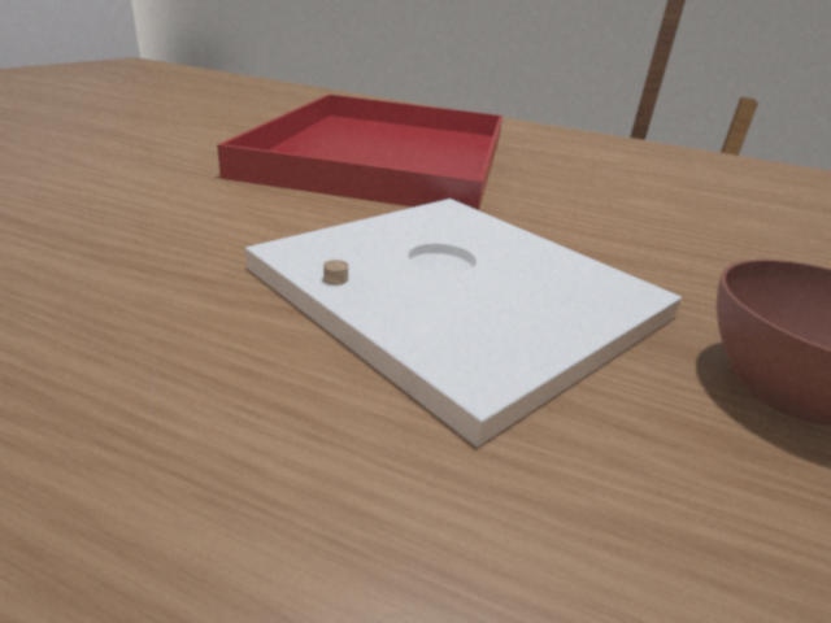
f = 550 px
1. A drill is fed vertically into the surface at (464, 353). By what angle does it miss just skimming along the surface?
Roughly 90 degrees
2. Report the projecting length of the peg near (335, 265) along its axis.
Roughly 10 mm
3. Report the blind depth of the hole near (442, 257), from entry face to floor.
Roughly 7 mm
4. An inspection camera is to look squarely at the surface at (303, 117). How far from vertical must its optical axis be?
Roughly 90 degrees
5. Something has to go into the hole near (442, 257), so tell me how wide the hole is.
Roughly 46 mm
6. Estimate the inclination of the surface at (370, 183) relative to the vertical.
Roughly 0 degrees
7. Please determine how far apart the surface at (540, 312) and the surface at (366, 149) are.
Roughly 384 mm
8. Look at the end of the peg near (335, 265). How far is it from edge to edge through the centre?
Roughly 15 mm
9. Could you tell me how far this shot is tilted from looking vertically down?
Roughly 59 degrees
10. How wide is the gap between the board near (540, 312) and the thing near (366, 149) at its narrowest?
Roughly 7 mm
